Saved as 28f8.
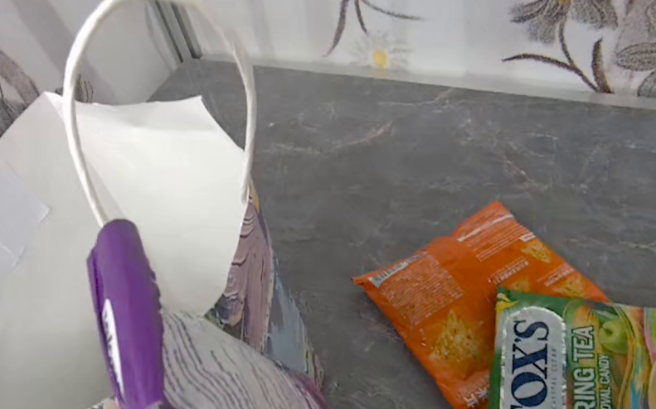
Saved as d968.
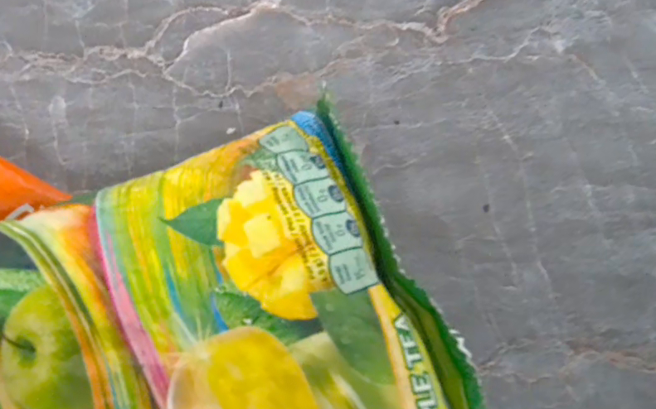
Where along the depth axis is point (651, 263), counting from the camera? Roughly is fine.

It's roughly 172 millimeters from the lens.

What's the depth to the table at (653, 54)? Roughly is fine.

Maybe 196 millimeters.

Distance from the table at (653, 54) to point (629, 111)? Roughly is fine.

Close to 20 millimeters.

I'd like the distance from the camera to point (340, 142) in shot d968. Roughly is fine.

About 139 millimeters.

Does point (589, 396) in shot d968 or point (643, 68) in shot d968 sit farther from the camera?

Point (643, 68) in shot d968 is farther.

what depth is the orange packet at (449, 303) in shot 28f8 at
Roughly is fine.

Estimated at 451 millimeters.

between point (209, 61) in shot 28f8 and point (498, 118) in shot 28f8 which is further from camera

Looks like point (209, 61) in shot 28f8.

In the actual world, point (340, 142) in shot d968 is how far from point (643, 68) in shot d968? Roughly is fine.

Best guess: 101 millimeters.

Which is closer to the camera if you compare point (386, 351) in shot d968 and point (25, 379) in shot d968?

Point (25, 379) in shot d968 is the nearer one.

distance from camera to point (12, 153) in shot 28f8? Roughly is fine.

The depth is 284 millimeters.

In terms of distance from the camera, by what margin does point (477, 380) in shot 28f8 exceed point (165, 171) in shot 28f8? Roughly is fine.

Estimated 149 millimeters.

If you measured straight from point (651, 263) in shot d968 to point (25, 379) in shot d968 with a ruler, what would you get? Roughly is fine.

Straight line: 157 millimeters.

